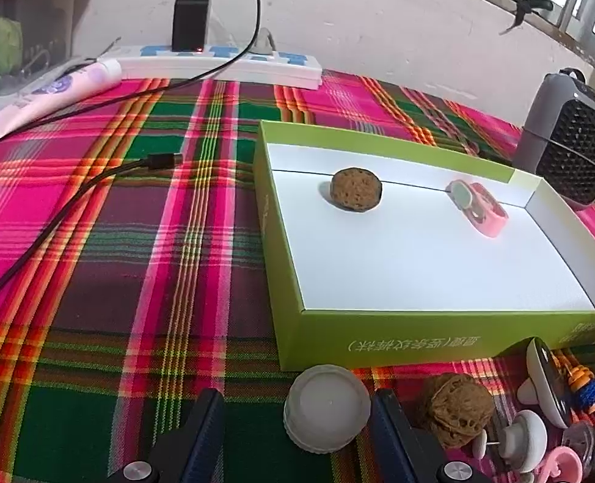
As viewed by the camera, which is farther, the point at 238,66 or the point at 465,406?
the point at 238,66

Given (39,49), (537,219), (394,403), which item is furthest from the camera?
(39,49)

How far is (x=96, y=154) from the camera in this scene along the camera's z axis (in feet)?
0.749

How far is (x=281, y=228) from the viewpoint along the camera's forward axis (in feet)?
0.459

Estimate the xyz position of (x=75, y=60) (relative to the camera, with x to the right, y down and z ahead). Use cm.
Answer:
(-31.7, -28.0, 43.6)

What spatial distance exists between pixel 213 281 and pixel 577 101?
349mm

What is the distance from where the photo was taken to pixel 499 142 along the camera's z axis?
0.446m

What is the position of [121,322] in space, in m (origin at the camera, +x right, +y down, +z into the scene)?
(-0.071, 0.031, 0.138)

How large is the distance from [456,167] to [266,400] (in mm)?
217

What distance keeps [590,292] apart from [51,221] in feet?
1.154

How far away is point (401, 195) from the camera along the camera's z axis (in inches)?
9.82

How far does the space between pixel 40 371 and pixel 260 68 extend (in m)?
0.364

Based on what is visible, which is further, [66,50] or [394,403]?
[66,50]

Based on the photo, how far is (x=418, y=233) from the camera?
0.221 meters

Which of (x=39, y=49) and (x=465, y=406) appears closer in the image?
(x=465, y=406)

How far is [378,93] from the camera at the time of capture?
1.519ft

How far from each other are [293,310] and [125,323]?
0.071 m

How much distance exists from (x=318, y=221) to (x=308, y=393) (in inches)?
4.47

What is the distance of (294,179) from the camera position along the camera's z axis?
0.237 metres

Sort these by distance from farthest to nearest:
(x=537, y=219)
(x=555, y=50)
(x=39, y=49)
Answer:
1. (x=555, y=50)
2. (x=39, y=49)
3. (x=537, y=219)

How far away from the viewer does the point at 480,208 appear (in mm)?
238

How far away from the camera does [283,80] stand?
39.4 centimetres

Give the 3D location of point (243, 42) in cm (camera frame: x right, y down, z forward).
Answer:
(-7.9, -30.5, 51.0)
